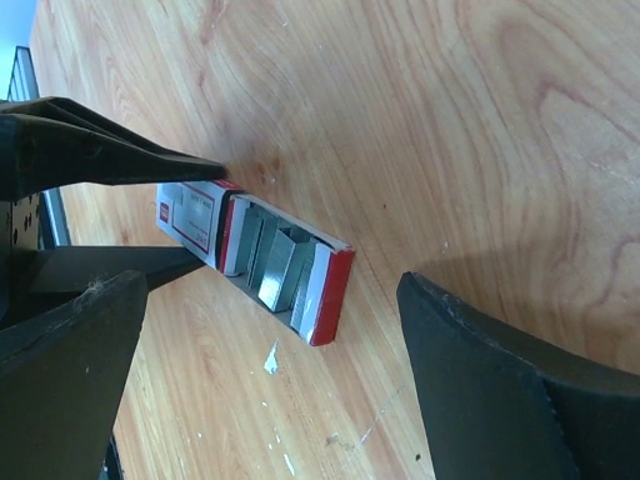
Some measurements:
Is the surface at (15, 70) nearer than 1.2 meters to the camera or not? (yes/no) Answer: Yes.
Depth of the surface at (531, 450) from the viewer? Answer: 0.074 meters.
